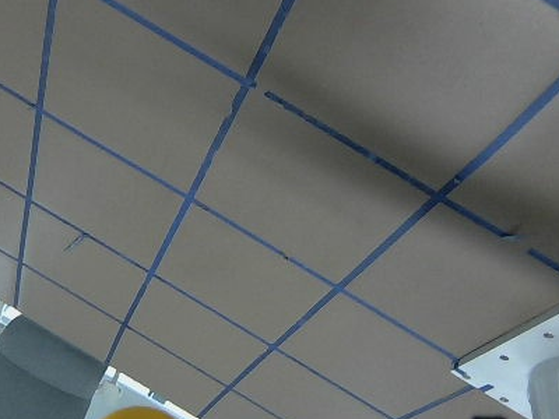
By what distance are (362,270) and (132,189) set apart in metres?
0.341

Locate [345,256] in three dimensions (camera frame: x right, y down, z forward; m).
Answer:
(0.085, 0.060, 0.847)

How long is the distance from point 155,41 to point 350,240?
33.7cm

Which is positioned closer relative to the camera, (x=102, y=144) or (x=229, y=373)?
(x=102, y=144)

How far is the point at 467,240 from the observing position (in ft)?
2.449

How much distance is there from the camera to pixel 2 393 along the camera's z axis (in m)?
2.164

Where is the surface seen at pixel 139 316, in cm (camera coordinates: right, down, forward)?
(-26.2, 20.0, 120.1)

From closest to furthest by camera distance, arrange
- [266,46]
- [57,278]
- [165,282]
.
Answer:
[266,46]
[165,282]
[57,278]

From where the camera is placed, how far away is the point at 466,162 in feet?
2.196

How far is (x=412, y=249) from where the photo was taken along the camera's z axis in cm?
78.9

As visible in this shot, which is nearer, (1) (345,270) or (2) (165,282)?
(1) (345,270)

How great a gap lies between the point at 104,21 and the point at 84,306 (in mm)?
715

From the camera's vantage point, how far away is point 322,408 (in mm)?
1182

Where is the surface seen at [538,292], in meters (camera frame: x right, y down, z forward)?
(0.291, 0.094, 0.763)

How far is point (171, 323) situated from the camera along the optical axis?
1.170 m

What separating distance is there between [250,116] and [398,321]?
1.200ft

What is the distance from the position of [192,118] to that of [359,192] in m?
0.215

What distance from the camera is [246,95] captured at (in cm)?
71.0

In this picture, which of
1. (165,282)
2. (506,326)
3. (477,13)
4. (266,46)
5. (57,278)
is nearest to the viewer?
(477,13)

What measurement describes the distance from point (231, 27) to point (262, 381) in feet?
2.437

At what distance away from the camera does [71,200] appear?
1000mm

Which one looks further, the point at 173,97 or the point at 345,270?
the point at 345,270

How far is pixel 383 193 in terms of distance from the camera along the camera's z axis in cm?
74.2
